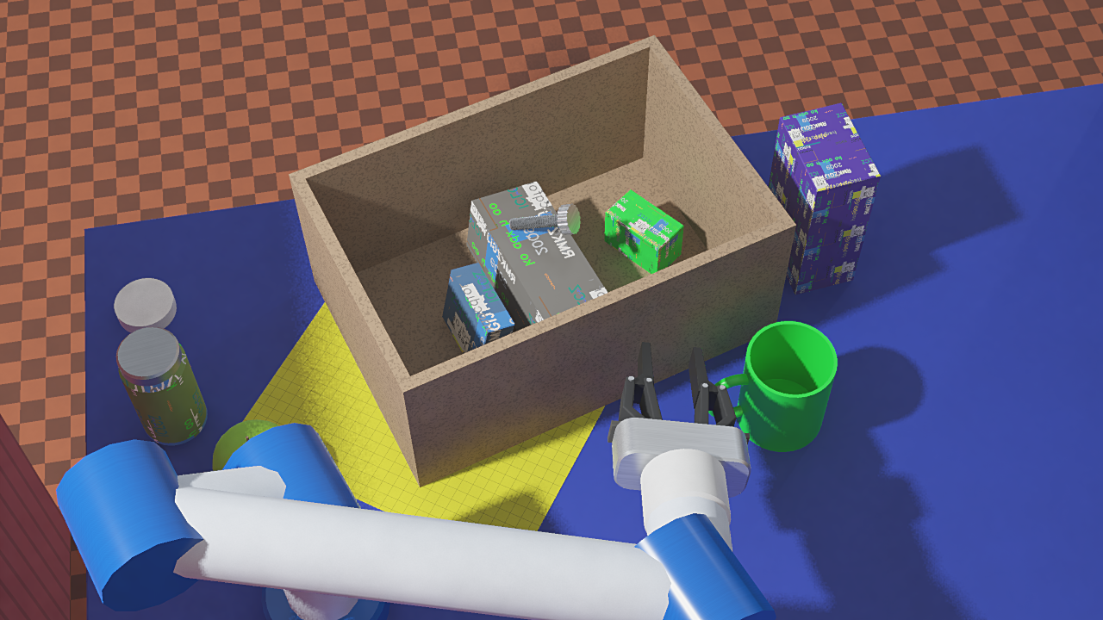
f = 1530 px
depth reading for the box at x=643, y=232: 4.9 ft.
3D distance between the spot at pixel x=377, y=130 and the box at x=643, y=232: 3.6 ft.
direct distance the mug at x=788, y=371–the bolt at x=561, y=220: 0.8 ft.
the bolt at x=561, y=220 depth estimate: 4.7 ft.
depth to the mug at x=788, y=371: 4.8 ft.
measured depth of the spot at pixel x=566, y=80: 4.8 ft.
